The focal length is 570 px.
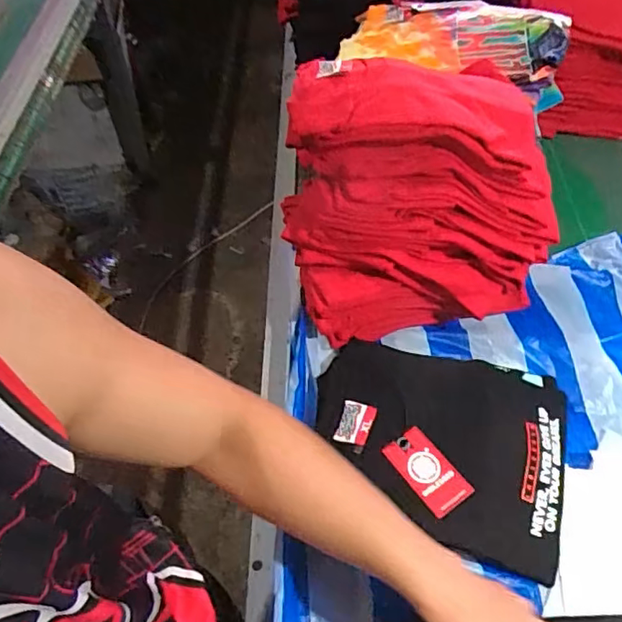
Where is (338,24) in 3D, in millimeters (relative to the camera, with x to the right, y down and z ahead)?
(55, -568, 1122)

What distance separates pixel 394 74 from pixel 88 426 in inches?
20.02

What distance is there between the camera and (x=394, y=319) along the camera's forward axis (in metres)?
0.738

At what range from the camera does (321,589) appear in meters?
0.562

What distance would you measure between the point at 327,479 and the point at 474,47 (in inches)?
24.42

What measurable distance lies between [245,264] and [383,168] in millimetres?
1435

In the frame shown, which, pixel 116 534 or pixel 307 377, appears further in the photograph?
pixel 307 377

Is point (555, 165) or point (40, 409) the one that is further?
point (555, 165)

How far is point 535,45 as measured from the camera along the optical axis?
2.461ft

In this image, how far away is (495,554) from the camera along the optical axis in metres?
0.561

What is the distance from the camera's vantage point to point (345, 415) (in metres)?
0.652

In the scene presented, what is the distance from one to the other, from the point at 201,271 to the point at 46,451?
5.924 feet

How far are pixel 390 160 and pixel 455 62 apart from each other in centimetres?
23.3

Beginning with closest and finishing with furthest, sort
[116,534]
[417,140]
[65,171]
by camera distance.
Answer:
1. [116,534]
2. [417,140]
3. [65,171]

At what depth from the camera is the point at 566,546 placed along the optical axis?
22.59 inches

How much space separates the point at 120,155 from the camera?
2.222 metres

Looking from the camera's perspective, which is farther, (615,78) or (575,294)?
(615,78)

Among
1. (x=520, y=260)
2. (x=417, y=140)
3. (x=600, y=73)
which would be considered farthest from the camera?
(x=600, y=73)

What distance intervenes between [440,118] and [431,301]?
0.731 ft

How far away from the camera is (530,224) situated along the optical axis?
654mm

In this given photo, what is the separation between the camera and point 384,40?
0.774 metres

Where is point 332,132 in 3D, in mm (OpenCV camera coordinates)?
(23, -189, 603)

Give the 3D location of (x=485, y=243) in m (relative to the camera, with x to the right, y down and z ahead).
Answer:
(0.204, -0.079, 0.662)
